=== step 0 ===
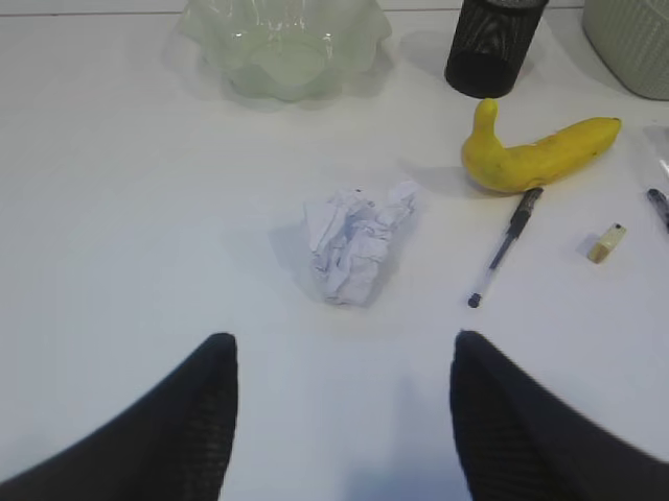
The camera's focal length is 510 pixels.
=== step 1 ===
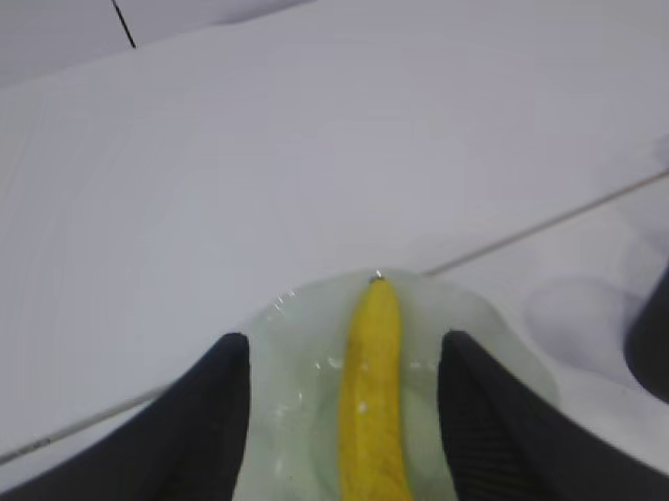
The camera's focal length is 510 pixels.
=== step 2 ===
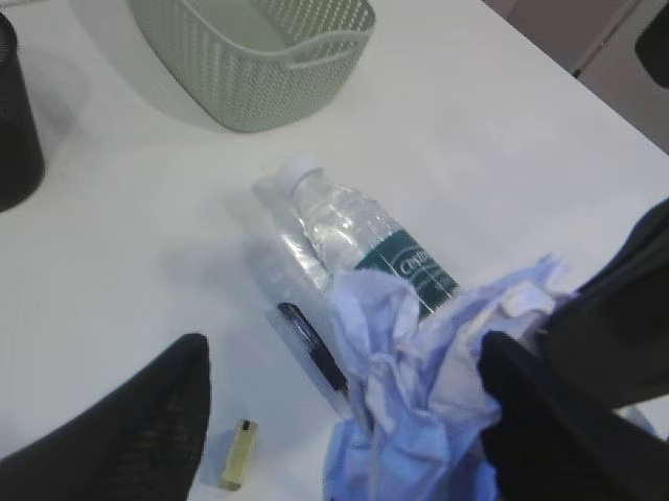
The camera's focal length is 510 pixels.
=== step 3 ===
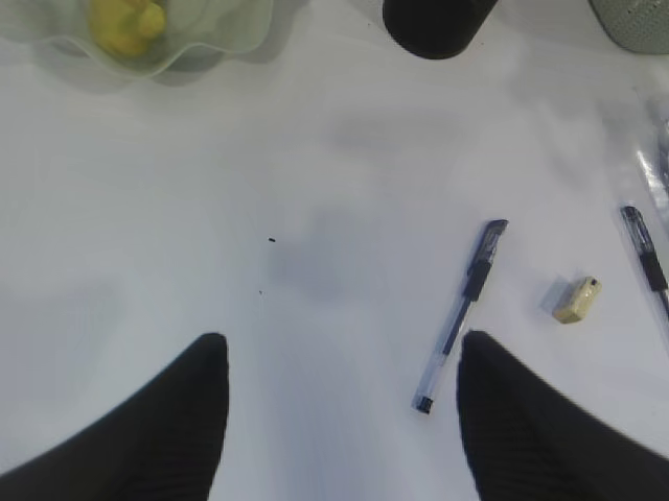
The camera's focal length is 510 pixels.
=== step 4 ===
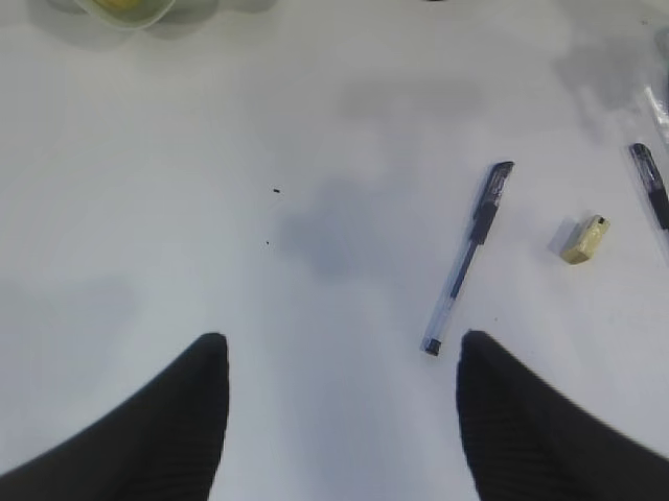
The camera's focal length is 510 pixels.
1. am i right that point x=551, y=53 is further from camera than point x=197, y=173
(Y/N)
Y
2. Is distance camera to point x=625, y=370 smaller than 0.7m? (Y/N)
Y
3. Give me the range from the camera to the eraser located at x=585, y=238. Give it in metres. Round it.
Depth: 0.35m.
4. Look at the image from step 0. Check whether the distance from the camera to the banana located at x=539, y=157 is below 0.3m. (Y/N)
N
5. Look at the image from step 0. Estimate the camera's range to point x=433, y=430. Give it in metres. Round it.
Looks like 0.34m.
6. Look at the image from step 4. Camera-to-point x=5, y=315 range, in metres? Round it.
Somewhere near 0.29m.
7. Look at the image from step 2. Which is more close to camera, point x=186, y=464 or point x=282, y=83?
Point x=186, y=464, I think.
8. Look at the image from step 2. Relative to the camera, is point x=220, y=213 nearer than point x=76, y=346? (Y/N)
N
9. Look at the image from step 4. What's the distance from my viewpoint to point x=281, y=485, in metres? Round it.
Maybe 0.29m.
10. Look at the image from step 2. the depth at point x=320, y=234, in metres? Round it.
That's 0.37m.
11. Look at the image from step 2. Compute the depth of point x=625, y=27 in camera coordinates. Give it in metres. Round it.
1.41m, roughly.
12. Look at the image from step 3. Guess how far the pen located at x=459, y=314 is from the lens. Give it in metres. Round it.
0.35m or so.
